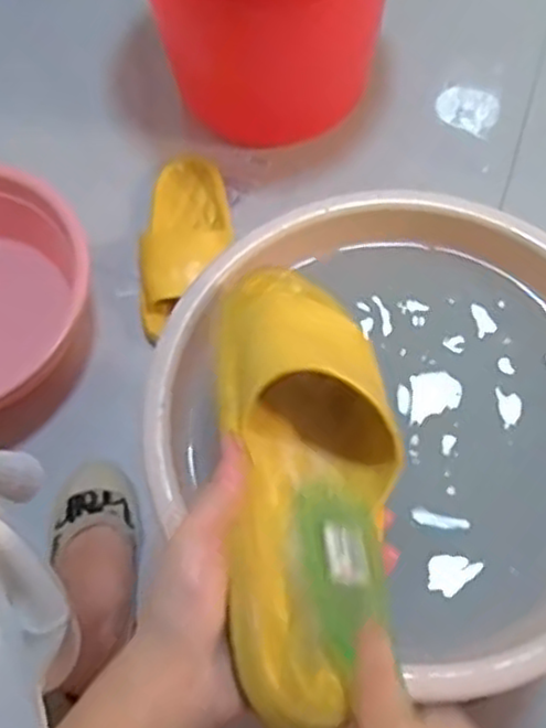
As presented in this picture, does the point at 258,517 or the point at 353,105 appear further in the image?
the point at 353,105

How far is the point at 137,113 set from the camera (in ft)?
3.796

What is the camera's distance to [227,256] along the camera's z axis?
53.9 centimetres

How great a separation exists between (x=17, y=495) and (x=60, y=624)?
132 mm

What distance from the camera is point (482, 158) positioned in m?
1.011

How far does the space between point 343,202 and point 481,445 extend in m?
0.197

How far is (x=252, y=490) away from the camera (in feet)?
1.338

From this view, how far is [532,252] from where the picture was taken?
1.758 ft

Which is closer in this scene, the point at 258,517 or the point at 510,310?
the point at 258,517

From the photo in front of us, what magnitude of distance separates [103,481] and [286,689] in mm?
486

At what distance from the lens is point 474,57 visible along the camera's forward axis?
40.87 inches

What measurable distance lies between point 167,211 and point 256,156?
13.6 centimetres

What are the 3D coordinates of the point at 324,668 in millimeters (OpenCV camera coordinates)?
(24, 139, 366)

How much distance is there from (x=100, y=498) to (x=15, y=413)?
160 millimetres

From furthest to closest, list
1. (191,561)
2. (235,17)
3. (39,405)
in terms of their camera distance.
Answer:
(39,405), (235,17), (191,561)

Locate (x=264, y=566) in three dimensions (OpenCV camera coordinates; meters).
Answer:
(-0.004, 0.097, 0.384)

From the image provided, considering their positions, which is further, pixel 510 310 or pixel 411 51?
pixel 411 51

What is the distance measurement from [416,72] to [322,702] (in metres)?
0.872

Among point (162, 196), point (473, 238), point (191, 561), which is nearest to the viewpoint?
point (191, 561)

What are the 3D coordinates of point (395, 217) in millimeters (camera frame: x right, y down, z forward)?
(87, -104, 554)

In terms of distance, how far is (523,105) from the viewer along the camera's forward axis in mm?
1029

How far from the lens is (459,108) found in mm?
1007

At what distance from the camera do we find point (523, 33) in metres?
1.066
